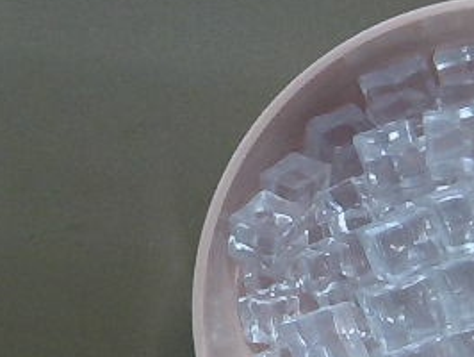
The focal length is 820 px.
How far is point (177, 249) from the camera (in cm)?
36.3
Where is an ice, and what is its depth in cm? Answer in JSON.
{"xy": [400, 90], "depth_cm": 30.6}
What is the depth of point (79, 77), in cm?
36.5
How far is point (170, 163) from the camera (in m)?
0.363
